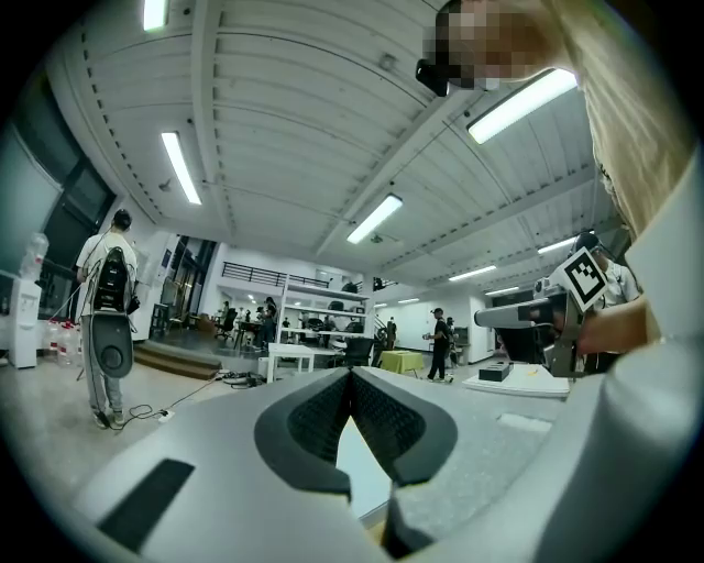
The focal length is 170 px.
1. Give me the depth of point column 299, row 228.
a: 1.9 m
b: 3.2 m
c: 0.6 m
d: 1.1 m
b: 3.2 m
2. Give me the depth of point column 492, row 180.
a: 3.5 m
b: 1.6 m
c: 0.8 m
b: 1.6 m
3. Give me the depth of point column 486, row 250.
a: 6.5 m
b: 0.8 m
c: 1.7 m
d: 3.3 m
d: 3.3 m
4. Give me the depth of point column 233, row 205.
a: 2.4 m
b: 5.2 m
a: 2.4 m
